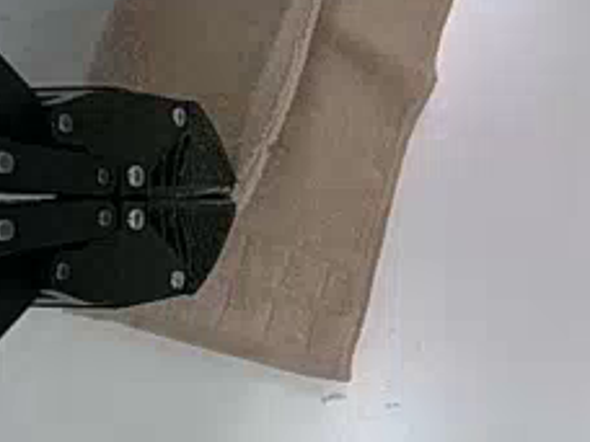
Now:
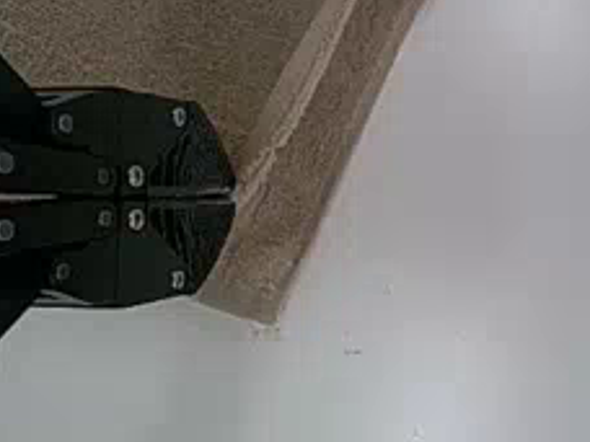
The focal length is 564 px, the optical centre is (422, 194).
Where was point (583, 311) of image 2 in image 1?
[552, 347]
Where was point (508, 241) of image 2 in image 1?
[495, 298]
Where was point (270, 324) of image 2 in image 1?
[334, 388]
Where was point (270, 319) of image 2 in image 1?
[336, 384]
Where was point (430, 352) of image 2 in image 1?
[447, 395]
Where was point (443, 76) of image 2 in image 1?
[441, 172]
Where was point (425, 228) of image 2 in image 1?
[437, 296]
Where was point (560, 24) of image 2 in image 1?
[518, 120]
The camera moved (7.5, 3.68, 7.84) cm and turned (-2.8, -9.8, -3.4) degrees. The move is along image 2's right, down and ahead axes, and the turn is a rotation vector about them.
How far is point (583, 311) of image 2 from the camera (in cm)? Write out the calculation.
In image 1: (552, 347)
Lens distortion: small
Corrected for the turn = (552, 347) rotated by (2.8, 9.8, 3.4) degrees = (647, 336)
Disparity in x = 647 - 583 = 64 px
Pixels from centre = 647 - 422 = 225 px
Depth = (focal length · move right - pixels from centre · move ahead) / disparity = (564 · 7.5 - 225 · 7.84) / 64 = (4230 - 1764) / 64 = 2466 / 64 = 38.5 cm
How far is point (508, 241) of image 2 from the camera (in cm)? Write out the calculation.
In image 1: (495, 298)
Lens distortion: small
Corrected for the turn = (495, 298) rotated by (2.8, 9.8, 3.4) degrees = (589, 280)
Disparity in x = 589 - 508 = 81 px
Pixels from centre = 589 - 422 = 167 px
Depth = (focal length · move right - pixels from centre · move ahead) / disparity = (564 · 7.5 - 167 · 7.84) / 81 = (4230 - 1309.28) / 81 = 2920.72 / 81 = 36.1 cm
